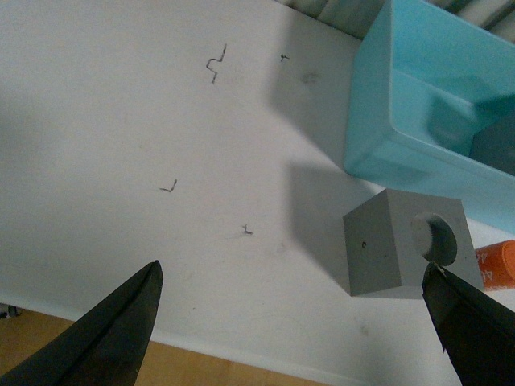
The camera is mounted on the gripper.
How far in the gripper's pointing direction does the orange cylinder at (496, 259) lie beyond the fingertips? 0.162m
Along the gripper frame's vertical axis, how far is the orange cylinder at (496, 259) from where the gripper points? 0.139m down
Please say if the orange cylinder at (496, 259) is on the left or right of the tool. right
